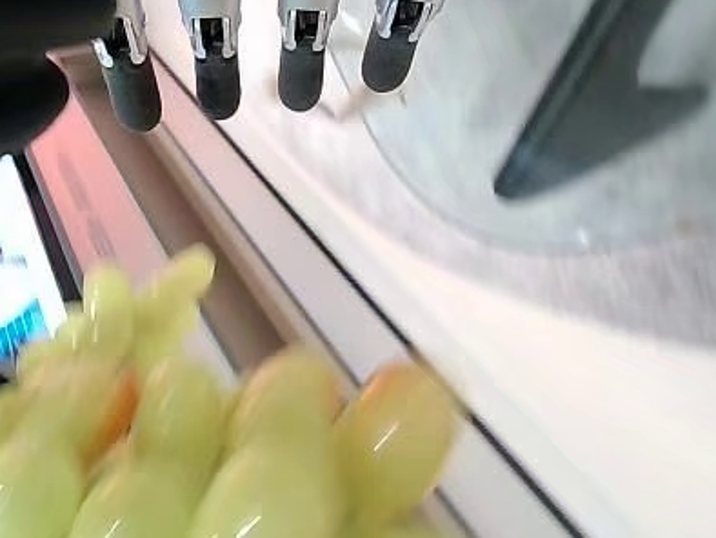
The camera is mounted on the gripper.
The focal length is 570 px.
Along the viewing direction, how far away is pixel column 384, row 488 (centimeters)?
Somewhere near 13.3cm.
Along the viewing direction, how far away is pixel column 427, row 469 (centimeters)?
Somewhere near 13.6cm.
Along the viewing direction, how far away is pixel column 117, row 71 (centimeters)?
Somewhere near 15.7cm.
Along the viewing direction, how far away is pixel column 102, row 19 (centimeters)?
Somewhere near 5.8cm.
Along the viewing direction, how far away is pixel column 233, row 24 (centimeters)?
Somewhere near 14.8cm.
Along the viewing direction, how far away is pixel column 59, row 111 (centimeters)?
Somewhere near 5.8cm.
